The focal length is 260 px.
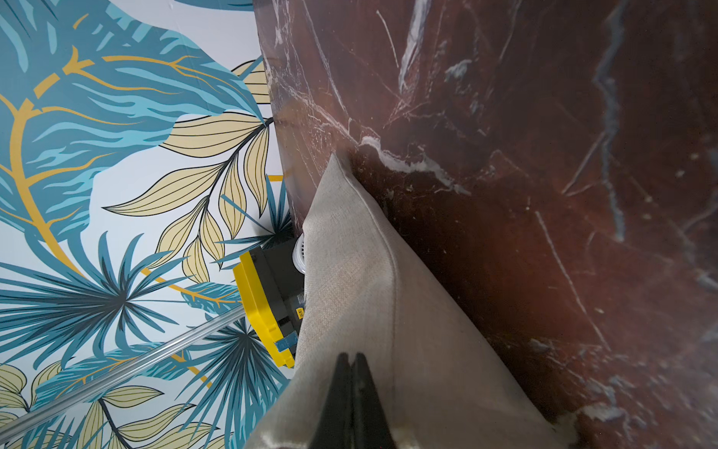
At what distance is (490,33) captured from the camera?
4.19 inches

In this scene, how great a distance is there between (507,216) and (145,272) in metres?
0.78

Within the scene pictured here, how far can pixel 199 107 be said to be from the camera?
0.43 meters

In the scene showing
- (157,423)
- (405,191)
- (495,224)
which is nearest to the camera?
(495,224)

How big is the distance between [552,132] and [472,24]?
0.05 metres

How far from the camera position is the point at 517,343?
0.16 metres

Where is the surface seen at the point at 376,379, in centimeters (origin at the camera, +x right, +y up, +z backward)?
(0.6, -5.4, -9.7)

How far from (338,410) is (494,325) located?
136 mm

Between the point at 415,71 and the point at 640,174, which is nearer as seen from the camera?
the point at 640,174

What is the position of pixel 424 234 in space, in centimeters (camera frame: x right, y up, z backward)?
(4.9, -0.7, -19.8)

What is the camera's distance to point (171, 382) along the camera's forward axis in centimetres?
82.6

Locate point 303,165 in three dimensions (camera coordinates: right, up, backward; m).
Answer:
(-0.092, 0.091, -0.418)

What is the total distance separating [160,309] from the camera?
73.7 cm

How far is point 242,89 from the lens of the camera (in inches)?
17.64

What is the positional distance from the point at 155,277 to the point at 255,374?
442 mm

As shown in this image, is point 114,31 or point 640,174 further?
point 114,31

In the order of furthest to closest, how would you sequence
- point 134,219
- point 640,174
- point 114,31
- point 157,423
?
point 157,423 > point 134,219 > point 114,31 > point 640,174

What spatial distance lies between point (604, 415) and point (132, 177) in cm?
64.3

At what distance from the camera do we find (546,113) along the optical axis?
101mm

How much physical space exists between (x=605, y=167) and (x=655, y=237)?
2.5 cm

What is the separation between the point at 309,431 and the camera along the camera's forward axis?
8.5cm

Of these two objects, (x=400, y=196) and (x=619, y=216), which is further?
(x=400, y=196)

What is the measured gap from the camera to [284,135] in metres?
0.45
